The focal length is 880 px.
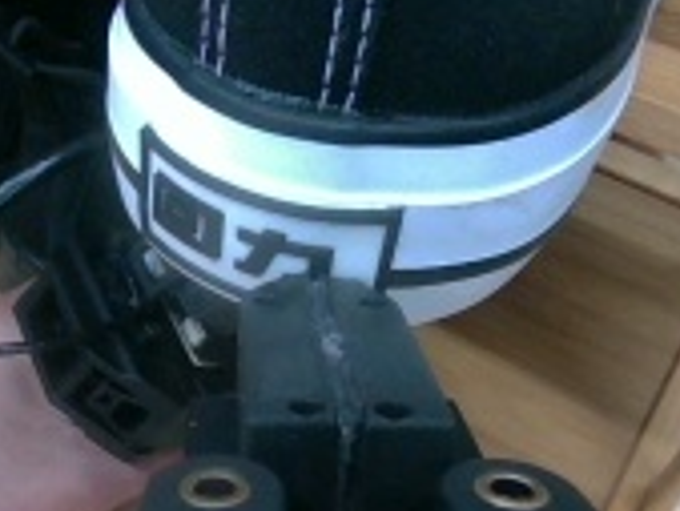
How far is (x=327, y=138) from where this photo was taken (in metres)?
0.106

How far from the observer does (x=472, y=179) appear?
4.55 inches

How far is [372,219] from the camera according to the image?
4.45 inches

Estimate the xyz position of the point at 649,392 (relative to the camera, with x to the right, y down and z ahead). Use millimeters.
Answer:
(121, 55, 362)

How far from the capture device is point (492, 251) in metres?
0.123

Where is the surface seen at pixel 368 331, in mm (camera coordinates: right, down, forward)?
(3, 9, 98)

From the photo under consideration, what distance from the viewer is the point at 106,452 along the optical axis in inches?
10.05

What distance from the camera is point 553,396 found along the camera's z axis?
35.6 cm

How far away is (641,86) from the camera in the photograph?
0.179 meters

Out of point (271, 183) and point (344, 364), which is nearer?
point (344, 364)

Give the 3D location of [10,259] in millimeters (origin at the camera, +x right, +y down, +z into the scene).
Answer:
(-123, 1, 314)

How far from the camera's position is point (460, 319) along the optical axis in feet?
1.238

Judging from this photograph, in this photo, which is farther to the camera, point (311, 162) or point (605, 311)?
point (605, 311)

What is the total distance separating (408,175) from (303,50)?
0.020m

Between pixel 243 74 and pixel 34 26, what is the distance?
193 millimetres

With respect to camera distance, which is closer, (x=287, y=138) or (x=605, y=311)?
(x=287, y=138)

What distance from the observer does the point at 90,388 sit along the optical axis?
22.9cm

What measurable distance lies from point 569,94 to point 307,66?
0.045 m

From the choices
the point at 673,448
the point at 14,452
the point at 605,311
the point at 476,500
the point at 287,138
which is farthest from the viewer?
the point at 605,311

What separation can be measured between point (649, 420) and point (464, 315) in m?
0.081

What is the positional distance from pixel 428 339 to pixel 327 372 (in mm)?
284

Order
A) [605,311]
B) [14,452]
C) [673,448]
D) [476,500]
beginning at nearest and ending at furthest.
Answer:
[476,500], [14,452], [673,448], [605,311]

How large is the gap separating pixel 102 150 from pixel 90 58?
7.8 centimetres
